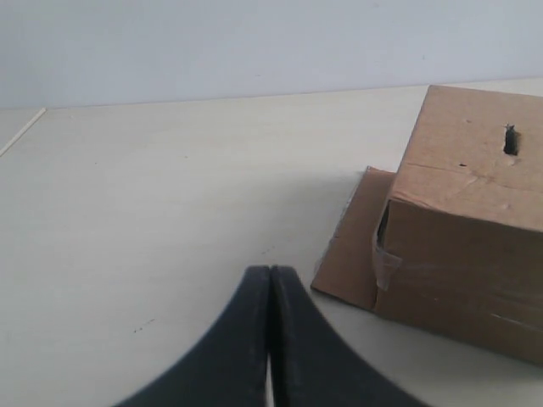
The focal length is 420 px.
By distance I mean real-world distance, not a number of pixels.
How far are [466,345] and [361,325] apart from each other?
7.1 centimetres

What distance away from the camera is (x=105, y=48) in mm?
631

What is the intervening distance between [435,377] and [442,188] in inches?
4.88

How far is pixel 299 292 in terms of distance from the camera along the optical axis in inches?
3.89

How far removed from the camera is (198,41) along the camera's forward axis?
62.6cm

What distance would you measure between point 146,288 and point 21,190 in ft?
0.826

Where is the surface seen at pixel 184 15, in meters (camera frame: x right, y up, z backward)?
(-0.122, 0.242, -0.601)

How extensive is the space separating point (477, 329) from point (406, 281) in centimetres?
5.6

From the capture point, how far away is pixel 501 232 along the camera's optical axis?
23.2cm

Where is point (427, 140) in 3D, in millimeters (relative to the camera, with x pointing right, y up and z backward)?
(117, 33, -313)

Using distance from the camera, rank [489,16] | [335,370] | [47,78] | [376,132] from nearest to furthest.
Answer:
1. [335,370]
2. [376,132]
3. [489,16]
4. [47,78]

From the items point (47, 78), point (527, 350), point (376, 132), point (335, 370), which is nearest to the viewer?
point (335, 370)

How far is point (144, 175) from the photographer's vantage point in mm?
509

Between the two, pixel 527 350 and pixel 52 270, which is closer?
pixel 527 350

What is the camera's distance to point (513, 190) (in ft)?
0.839

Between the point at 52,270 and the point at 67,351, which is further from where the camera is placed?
the point at 52,270

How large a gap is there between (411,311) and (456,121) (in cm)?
15.3

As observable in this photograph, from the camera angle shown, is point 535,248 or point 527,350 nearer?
point 535,248

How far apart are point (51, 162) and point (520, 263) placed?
536 millimetres

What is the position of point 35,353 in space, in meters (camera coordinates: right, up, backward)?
(-0.175, -0.125, -0.314)

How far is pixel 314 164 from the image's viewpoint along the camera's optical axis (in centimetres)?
50.0

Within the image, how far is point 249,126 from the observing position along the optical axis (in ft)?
1.953

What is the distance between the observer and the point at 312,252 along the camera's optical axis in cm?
37.7
